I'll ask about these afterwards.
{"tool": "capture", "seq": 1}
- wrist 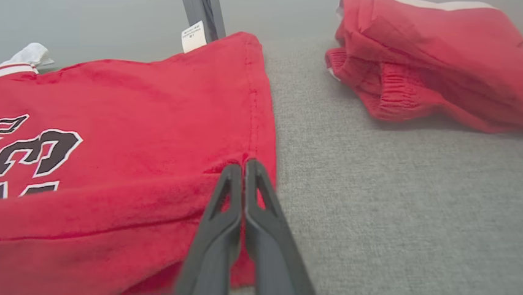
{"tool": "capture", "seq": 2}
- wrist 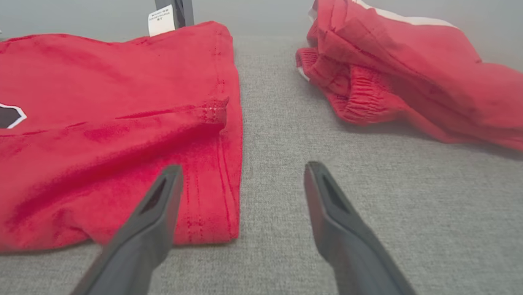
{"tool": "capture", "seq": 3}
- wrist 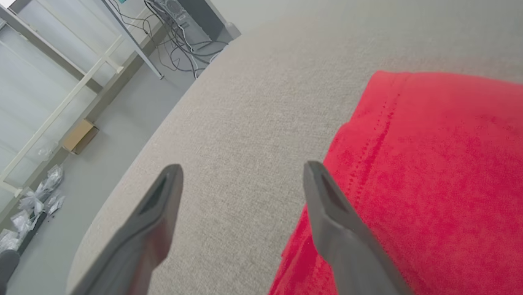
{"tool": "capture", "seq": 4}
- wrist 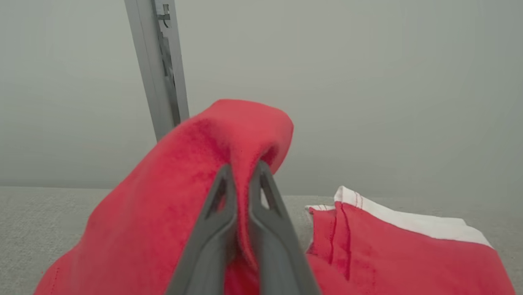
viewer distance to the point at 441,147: 52.7 cm
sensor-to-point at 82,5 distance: 43.8 cm
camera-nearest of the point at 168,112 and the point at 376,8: the point at 376,8
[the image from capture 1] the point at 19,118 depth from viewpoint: 24.3 cm
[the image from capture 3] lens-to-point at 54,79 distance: 172.6 cm
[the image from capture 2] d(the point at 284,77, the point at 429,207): 14.5 cm
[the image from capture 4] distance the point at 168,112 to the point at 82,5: 20.7 cm
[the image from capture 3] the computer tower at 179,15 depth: 134.2 cm
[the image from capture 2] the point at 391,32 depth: 18.0 cm
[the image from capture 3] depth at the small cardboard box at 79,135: 163.9 cm
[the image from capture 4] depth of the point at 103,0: 43.5 cm
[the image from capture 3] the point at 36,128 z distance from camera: 171.7 cm
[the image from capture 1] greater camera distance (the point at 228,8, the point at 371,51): the point at 228,8
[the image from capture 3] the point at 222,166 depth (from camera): 27.5 cm
